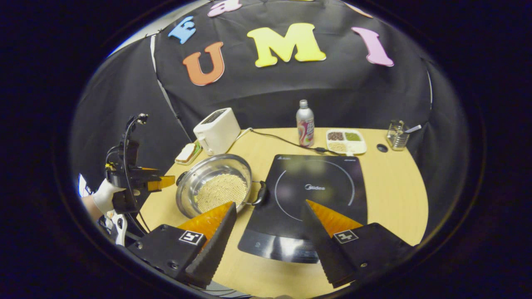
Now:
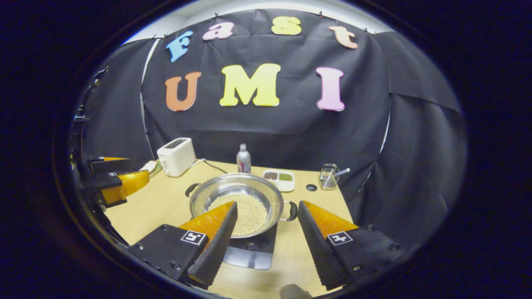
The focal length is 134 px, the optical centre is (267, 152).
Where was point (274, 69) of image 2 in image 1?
[308, 27]
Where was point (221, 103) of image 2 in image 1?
[257, 64]
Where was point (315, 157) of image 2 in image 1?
[374, 115]
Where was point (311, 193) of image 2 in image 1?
[383, 155]
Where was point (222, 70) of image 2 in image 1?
[248, 34]
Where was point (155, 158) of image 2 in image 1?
[192, 139]
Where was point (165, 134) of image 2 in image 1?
[198, 112]
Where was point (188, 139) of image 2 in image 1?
[228, 109]
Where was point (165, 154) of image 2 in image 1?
[203, 130]
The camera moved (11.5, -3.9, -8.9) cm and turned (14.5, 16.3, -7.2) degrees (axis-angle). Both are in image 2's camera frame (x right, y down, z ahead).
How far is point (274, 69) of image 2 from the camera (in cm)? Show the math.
Match in image 1: (308, 27)
Lens distortion: too large to triangulate
Estimated depth ≈ 62.7 cm
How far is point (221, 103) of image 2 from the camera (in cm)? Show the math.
Match in image 1: (257, 64)
Lens distortion: too large to triangulate
Estimated depth ≈ 71.8 cm
